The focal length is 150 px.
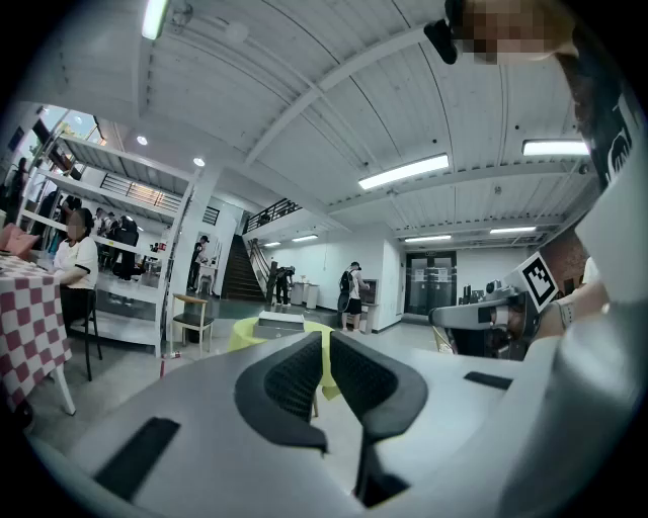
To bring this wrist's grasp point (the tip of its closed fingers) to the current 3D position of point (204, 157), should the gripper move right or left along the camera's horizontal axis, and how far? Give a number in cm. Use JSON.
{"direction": "left", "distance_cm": 171.0}

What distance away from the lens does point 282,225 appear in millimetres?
4602

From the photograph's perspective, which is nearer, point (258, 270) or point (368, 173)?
point (368, 173)

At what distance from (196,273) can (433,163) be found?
526.5 cm

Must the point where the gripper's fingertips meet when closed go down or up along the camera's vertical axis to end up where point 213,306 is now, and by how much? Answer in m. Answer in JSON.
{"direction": "down", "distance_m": 0.847}

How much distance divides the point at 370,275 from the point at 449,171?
2749mm

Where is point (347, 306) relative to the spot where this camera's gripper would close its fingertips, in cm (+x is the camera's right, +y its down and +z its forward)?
(53.5, 101.5, 319.4)

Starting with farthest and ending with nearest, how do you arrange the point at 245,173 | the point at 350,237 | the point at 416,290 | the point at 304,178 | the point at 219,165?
1. the point at 416,290
2. the point at 350,237
3. the point at 304,178
4. the point at 245,173
5. the point at 219,165

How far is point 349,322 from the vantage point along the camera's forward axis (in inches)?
134.16

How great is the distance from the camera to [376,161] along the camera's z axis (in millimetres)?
1719

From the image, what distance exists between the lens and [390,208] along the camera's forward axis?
10.480 feet

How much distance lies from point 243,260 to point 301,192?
11.991 ft

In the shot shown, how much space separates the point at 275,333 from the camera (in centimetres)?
63.0

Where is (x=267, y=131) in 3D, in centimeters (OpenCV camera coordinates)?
(-69.8, -160.5, 152.8)

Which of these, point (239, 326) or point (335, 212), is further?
point (335, 212)

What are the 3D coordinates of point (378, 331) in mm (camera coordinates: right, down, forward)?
(1312, 1757, 3350)

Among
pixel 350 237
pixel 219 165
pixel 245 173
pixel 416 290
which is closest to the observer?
pixel 219 165

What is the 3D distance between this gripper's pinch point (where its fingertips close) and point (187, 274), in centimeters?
227.0

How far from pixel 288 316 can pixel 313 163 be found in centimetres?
231.2

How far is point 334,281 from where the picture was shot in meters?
4.332

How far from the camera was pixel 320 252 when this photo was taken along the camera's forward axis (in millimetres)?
4911

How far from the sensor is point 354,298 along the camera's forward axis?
3348 mm

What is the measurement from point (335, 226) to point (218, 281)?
3611mm

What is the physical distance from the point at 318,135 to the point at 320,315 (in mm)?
3497

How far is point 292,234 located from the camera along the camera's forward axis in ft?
18.222

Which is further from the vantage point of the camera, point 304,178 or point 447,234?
point 447,234

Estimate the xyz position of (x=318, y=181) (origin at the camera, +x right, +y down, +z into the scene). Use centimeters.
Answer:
(-9.3, -142.7, 265.6)
